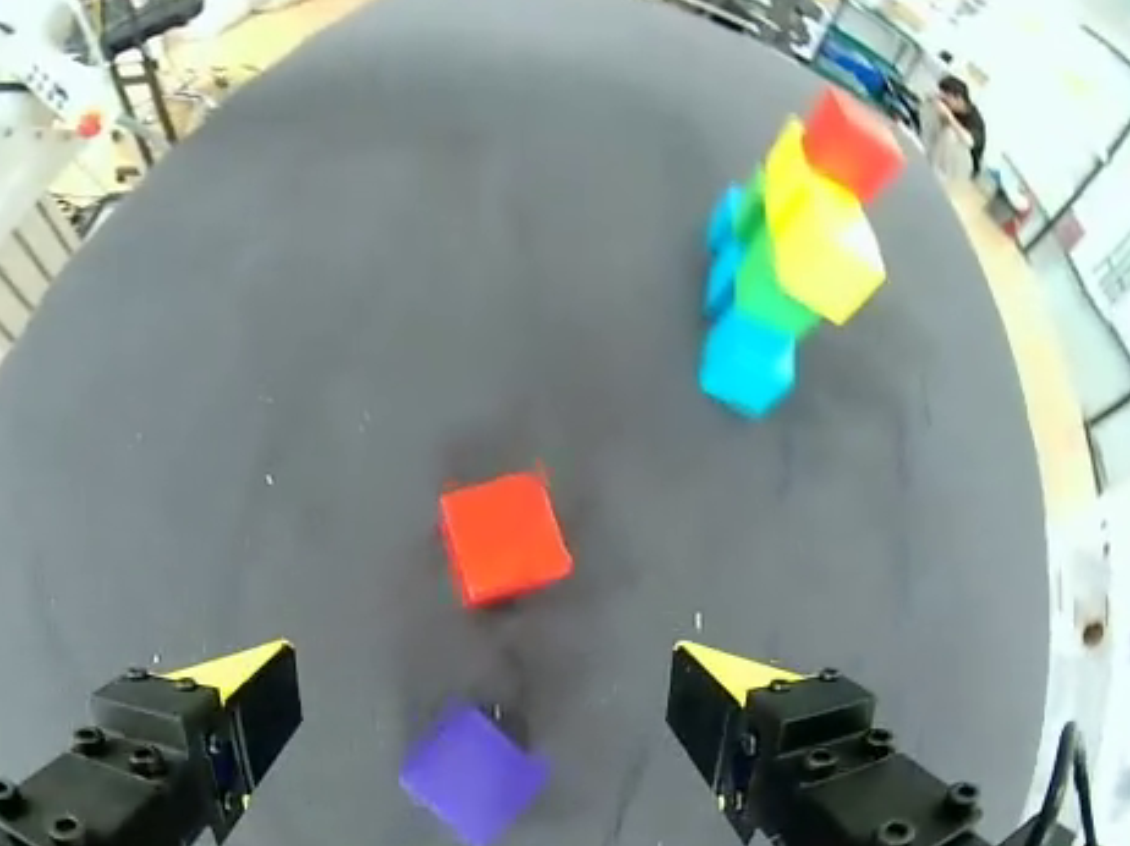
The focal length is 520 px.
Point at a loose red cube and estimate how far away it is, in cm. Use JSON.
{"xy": [505, 539], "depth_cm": 14.6}
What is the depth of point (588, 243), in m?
0.232
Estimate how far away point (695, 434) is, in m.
0.201
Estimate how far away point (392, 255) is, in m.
0.215
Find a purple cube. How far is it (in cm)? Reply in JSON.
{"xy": [473, 773], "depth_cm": 12.0}
